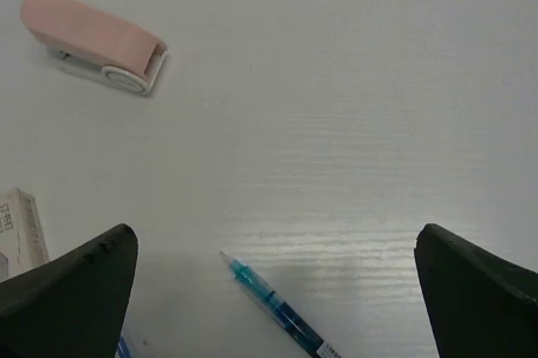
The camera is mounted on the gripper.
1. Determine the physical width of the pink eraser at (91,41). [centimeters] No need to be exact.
roughly 3cm
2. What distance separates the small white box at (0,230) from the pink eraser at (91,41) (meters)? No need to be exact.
Roughly 0.10m in a straight line.
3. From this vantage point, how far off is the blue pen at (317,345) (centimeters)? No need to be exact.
I'd estimate 21cm.
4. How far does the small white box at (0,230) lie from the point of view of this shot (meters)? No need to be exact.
It's about 0.22m away.
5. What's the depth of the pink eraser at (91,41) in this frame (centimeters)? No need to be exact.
It's roughly 22cm from the lens.
